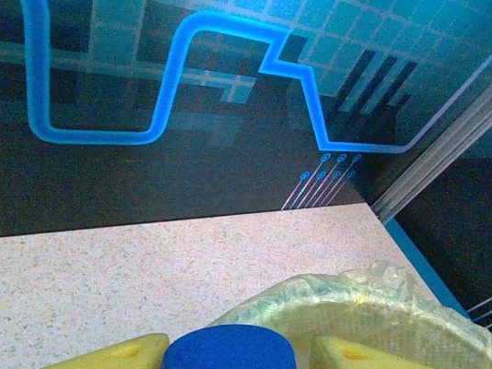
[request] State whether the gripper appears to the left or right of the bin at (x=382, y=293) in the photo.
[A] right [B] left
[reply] [B]
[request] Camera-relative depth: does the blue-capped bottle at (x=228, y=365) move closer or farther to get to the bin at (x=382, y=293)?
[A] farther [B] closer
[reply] [A]
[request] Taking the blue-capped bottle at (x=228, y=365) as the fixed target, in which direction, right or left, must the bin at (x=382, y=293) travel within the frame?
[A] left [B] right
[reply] [A]
